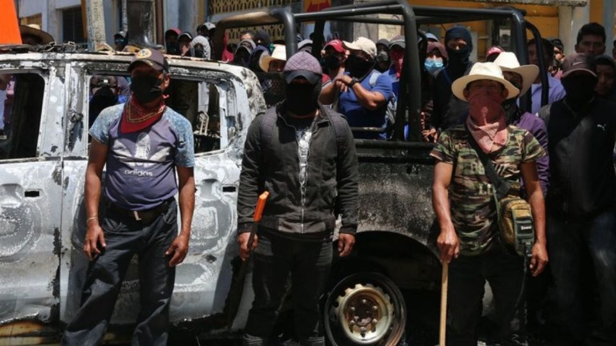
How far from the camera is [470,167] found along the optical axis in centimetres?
491

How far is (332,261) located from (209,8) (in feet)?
42.8

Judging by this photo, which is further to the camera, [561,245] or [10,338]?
[561,245]

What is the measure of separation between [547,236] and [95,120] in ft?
10.3

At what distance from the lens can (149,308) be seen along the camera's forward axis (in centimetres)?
499

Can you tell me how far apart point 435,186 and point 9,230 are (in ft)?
7.82

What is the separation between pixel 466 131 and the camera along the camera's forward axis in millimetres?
4980

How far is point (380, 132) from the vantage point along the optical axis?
6312 millimetres

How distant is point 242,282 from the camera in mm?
5324

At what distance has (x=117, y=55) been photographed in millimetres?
5234

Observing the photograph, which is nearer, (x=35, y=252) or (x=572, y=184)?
(x=35, y=252)

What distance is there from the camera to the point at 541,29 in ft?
51.0

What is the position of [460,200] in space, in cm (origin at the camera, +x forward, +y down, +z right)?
(497, 16, 86)

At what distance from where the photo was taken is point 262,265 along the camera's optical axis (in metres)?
5.02

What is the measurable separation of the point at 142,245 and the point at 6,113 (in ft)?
5.10

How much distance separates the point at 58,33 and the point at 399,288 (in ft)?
65.4

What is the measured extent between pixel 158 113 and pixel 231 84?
2.16 ft

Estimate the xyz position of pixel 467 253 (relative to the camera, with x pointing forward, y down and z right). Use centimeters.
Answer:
(493, 45, 89)

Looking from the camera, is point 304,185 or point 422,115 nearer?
point 304,185

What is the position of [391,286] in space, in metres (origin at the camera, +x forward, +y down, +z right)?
(5.83, 0.76, 0.56)

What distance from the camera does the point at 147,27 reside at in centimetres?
1205
